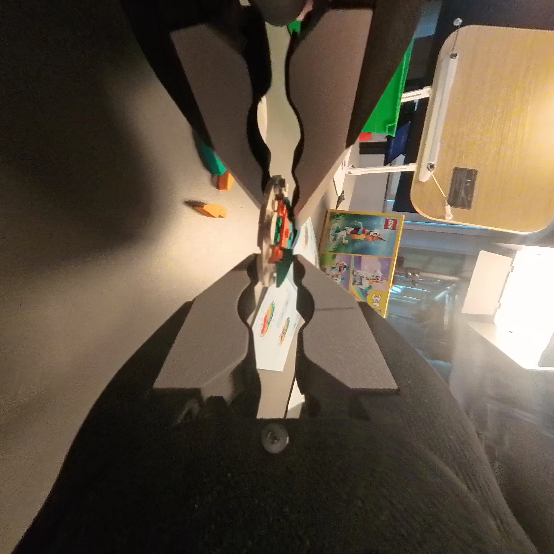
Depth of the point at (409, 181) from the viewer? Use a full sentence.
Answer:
The distance between the lens and the point at (409, 181) is 176.0 cm.
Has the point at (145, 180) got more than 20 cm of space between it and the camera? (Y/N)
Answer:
N
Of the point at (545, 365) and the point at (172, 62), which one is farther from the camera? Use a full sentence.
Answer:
From the camera's viewpoint, the farther of the point at (172, 62) and the point at (545, 365) is the point at (545, 365).
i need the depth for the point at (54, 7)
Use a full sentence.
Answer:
The point at (54, 7) is at a depth of 7.8 cm.
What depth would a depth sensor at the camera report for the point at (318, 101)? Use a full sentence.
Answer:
Relative to the camera, the point at (318, 101) sits at a depth of 8.8 cm.
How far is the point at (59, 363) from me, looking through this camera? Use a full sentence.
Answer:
Seen from the camera, the point at (59, 363) lies at a depth of 9.7 cm.
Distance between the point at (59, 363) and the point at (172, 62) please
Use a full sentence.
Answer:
The segment joining the point at (59, 363) and the point at (172, 62) has a length of 12.6 cm.
